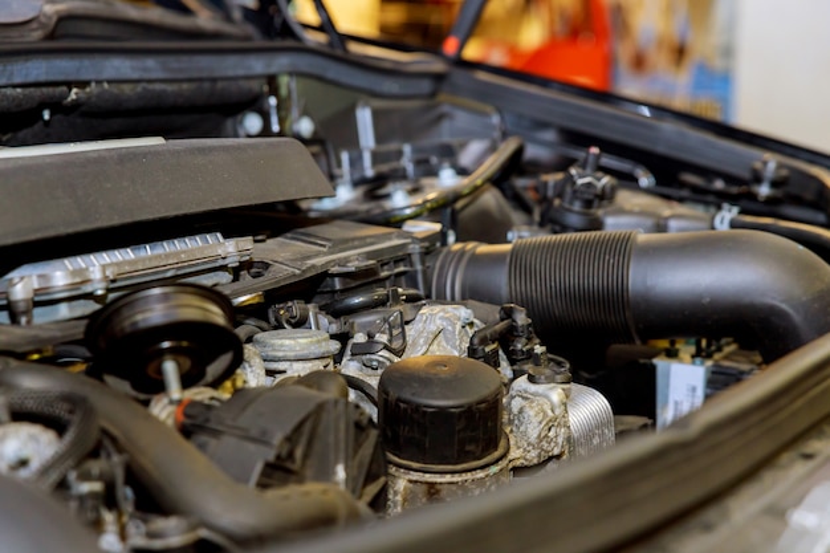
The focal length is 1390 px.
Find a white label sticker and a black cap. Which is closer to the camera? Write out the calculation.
White label sticker: pixel (679, 390), depth: about 113.4 cm
Black cap: pixel (440, 414), depth: about 80.0 cm
Depths: 80.0 < 113.4
Closer: black cap
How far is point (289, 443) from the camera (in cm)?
74.0
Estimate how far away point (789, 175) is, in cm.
133.5
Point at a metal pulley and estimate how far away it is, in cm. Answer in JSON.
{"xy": [166, 338], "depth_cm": 75.7}
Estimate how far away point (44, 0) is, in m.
1.197
